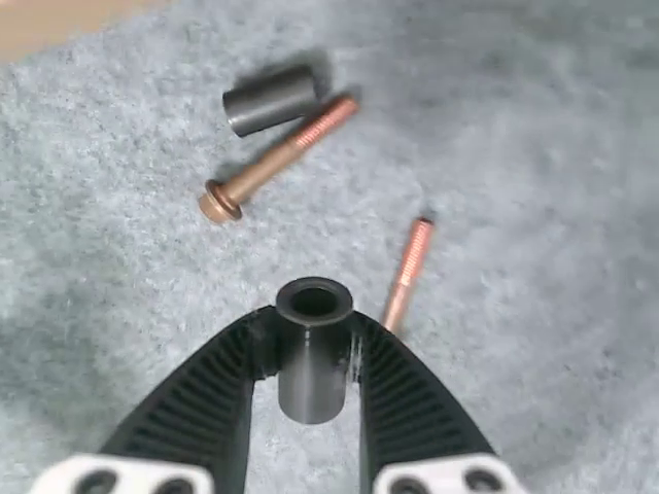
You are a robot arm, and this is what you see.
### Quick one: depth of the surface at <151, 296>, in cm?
About 22.5 cm.

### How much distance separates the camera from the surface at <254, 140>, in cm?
About 19.4 cm from the camera.

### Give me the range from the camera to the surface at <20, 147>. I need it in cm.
Looks like 19.8 cm.

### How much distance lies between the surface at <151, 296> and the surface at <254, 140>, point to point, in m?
About 0.094 m, straight-line.

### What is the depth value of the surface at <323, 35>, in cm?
17.7 cm or so.

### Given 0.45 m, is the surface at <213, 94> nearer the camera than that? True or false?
true

